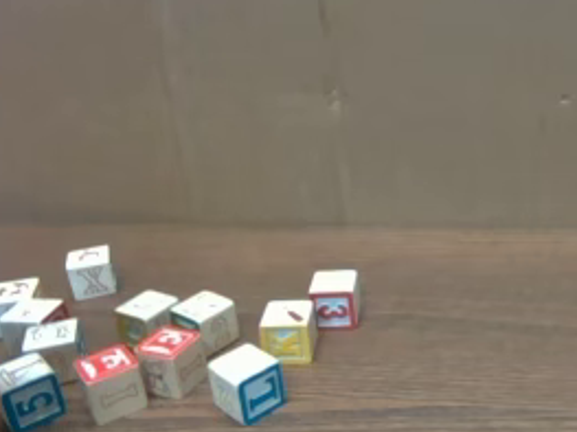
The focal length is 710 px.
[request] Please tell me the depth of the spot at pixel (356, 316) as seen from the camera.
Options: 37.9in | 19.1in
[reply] 19.1in
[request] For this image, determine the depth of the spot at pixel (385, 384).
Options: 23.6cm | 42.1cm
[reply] 42.1cm
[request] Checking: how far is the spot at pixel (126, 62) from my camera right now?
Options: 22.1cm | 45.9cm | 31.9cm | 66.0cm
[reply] 66.0cm
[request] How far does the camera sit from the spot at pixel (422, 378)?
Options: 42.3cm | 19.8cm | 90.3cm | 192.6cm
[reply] 42.3cm
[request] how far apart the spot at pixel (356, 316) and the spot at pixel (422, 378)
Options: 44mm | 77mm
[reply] 77mm
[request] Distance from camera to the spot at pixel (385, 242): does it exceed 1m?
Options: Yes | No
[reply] No
